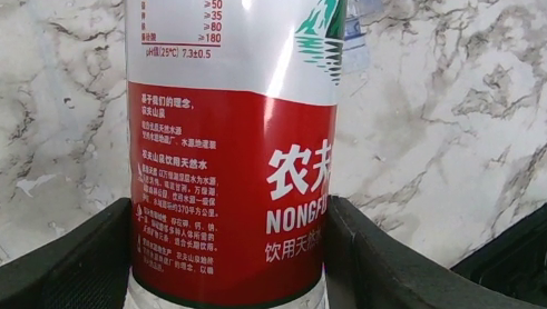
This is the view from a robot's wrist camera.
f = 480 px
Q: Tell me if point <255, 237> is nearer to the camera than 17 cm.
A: yes
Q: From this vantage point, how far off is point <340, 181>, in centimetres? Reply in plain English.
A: Measured from the camera, point <340, 181> is 32.2 cm away.
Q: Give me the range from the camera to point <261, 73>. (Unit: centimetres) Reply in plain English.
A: The depth of point <261, 73> is 10.7 cm.
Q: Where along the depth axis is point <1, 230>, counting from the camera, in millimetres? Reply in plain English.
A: Measured from the camera, point <1, 230> is 225 mm away.
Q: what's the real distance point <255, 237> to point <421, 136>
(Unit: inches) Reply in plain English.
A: The Euclidean distance from point <255, 237> to point <421, 136> measures 10.5 in.
